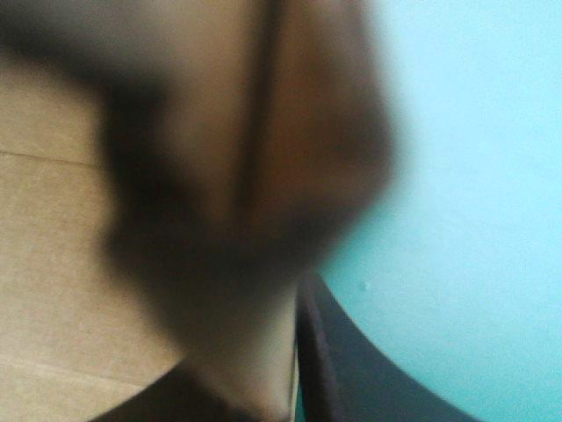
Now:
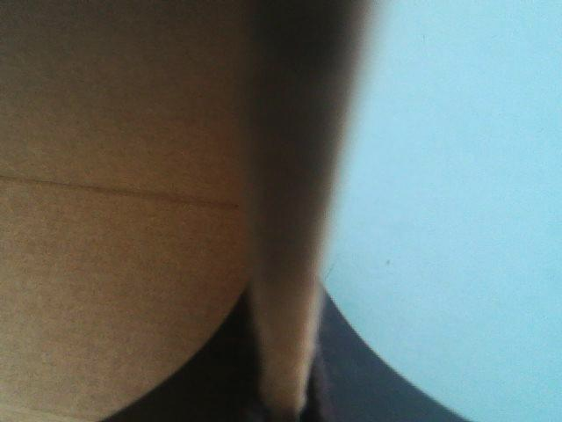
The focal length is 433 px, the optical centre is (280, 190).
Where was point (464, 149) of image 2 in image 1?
[468, 130]
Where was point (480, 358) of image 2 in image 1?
[464, 392]
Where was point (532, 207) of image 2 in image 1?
[555, 211]
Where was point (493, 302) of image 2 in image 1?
[487, 330]
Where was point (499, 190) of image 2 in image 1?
[511, 188]
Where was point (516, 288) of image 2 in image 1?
[519, 314]
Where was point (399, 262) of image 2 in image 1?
[372, 282]
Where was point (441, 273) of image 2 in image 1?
[424, 295]
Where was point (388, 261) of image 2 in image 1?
[359, 281]
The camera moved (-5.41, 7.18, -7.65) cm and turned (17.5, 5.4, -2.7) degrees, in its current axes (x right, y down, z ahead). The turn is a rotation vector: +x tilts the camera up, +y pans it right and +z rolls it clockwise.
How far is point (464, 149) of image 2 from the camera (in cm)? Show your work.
In image 1: (468, 130)
Lens distortion: small
Without the rotation = (468, 130) rotated by (-17.5, -5.4, 2.7) degrees = (422, 271)
Parallax in y = 271 - 149 = 122 px
Pixels from centre = 271 - 190 = 81 px
Depth = (focal length · move down - pixels from centre · move ahead) / parallax = (433 · 7.18 - 81 · (-7.65)) / 122 = (3108.94 - (-619.65)) / 122 = 3728.59 / 122 = 30.6 cm
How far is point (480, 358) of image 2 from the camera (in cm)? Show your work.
In image 1: (464, 392)
Lens distortion: small
Without the rotation = (464, 392) rotated by (-17.5, -5.4, 2.7) degrees = (438, 584)
Parallax in y = 584 - 358 = 226 px
Pixels from centre = 584 - 190 = 394 px
Depth = (focal length · move down - pixels from centre · move ahead) / parallax = (433 · 7.18 - 394 · (-7.65)) / 226 = (3108.94 - (-3014.1)) / 226 = 6123.04 / 226 = 27.1 cm
